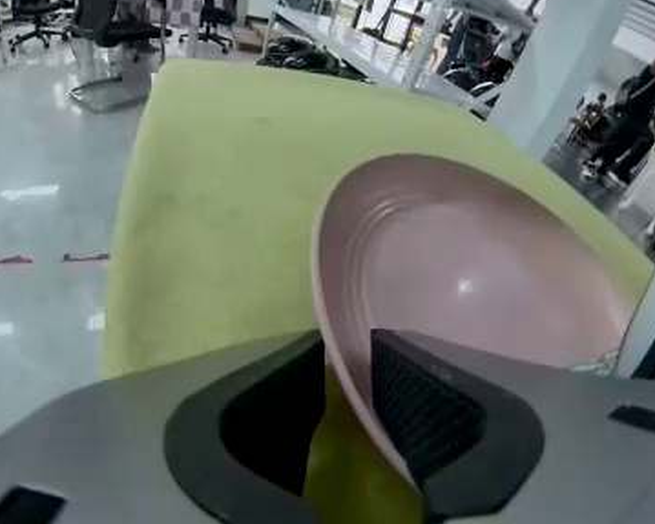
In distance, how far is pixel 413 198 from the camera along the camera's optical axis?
172 millimetres

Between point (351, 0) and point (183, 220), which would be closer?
point (183, 220)

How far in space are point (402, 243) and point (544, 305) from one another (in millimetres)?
110

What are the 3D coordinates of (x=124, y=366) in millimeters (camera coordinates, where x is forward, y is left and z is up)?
(92, 75, -42)

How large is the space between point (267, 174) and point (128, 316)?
0.427 feet

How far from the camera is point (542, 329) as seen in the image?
0.15m

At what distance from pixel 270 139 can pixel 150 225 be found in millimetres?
134

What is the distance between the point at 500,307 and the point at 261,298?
14.2 centimetres

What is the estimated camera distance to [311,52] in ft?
5.55

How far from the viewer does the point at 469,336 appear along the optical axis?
147mm

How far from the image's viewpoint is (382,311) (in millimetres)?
141

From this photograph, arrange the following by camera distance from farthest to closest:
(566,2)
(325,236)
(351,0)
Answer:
(351,0) → (566,2) → (325,236)

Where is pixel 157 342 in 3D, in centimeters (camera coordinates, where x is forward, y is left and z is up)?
(10.4, 6.8, -3.4)

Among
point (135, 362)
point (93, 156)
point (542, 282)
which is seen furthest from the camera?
point (93, 156)

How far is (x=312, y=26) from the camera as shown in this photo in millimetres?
1224

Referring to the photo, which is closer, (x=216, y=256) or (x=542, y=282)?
(x=216, y=256)

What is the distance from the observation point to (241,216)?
0.16 metres

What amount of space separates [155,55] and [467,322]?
3155mm

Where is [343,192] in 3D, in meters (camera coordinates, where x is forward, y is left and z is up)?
(0.139, -0.008, 0.036)

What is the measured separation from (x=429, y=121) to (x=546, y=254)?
1.022 feet

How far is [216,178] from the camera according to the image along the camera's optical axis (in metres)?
0.17

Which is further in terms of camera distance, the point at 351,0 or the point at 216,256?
the point at 351,0

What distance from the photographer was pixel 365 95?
37.5cm
